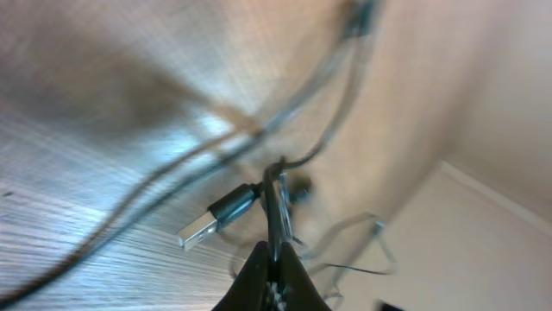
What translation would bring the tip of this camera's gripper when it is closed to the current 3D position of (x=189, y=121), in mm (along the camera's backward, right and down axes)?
(-13, -33, -47)

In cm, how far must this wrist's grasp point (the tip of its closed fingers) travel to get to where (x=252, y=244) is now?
12.8

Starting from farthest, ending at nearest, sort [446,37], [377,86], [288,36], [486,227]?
[486,227], [446,37], [377,86], [288,36]

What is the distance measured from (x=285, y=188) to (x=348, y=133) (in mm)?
70

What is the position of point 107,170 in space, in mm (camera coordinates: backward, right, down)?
(-96, -58, 5)

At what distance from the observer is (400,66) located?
8.58 inches

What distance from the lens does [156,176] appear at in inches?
4.43

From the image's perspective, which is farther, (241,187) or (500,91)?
(500,91)

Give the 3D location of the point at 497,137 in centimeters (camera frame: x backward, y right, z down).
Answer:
(-60.0, 47.8, -4.0)

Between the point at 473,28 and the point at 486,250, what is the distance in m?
0.638

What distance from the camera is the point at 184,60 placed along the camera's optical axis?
9.3 centimetres

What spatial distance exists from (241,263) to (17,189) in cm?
17.3

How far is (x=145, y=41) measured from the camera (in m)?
0.081

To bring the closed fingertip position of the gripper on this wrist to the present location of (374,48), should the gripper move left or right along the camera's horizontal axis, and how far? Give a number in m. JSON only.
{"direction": "right", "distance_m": 0.062}

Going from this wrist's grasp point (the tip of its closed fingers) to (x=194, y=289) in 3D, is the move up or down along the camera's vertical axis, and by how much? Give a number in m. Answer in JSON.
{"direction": "down", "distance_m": 0.059}

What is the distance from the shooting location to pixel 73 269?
110 mm

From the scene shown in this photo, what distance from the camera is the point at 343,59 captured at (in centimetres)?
15.7

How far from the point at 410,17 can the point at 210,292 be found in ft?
0.799

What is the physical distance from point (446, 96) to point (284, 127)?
0.334 metres

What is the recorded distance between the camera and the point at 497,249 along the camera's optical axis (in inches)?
27.28

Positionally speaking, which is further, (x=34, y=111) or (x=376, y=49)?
(x=376, y=49)

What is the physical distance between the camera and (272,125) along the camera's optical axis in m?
0.147

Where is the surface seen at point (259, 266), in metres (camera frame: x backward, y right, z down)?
(-0.073, -0.005, 0.029)

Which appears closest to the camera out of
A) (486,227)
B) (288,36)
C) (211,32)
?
(211,32)

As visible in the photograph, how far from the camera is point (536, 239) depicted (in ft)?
2.210

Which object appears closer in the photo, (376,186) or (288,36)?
(288,36)

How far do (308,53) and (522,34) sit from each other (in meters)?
0.467
